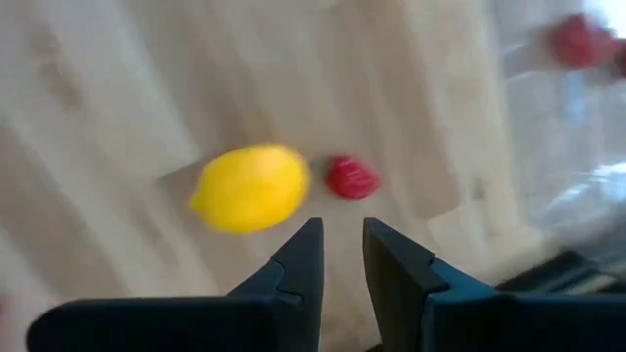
[request] In inches, how far is the small red berry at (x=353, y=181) from the fingertips along x, y and z, given camera axes x right, y up, z backward? Positive values mean it lies in that axis's positive direction from the fingertips.
[reply] [0.5, 0.6, -4.1]
[request] Relative to the point where the closed fingertips meet, find the position of the lemon along the camera axes x right, y up, z backward. Give the answer in inches.
[reply] [-1.8, 0.6, -2.6]
